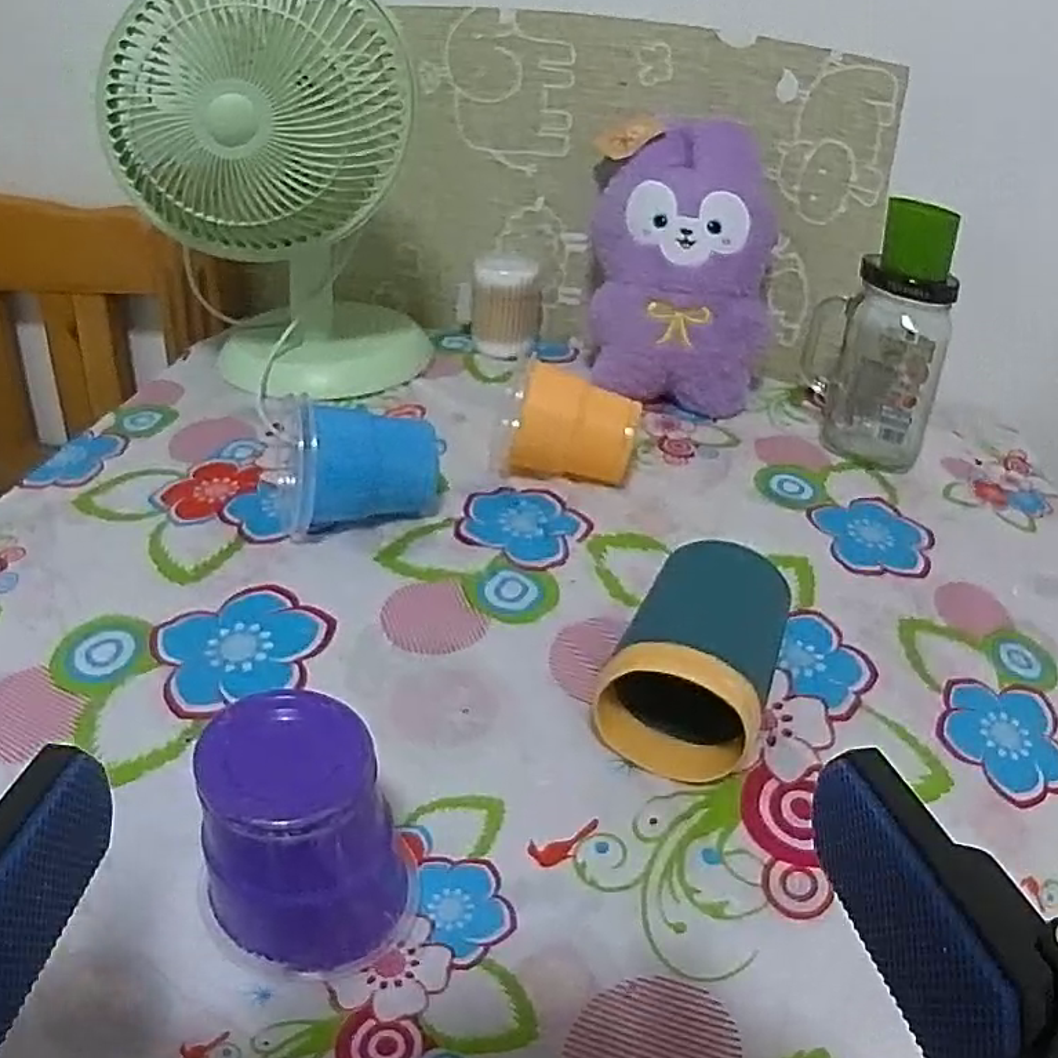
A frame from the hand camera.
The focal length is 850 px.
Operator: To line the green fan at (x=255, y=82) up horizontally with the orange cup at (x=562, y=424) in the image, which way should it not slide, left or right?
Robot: left
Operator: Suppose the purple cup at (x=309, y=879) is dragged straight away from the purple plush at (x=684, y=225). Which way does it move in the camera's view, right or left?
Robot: left
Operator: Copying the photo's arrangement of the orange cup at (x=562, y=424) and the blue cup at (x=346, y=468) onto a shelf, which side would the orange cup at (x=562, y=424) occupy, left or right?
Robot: right
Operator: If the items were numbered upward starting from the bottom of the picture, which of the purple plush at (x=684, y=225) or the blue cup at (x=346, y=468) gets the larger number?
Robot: the purple plush
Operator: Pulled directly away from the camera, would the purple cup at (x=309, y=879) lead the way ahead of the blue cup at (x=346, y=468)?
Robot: no
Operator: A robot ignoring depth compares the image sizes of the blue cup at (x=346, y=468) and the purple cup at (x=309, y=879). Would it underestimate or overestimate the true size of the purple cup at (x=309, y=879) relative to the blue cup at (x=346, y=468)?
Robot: overestimate
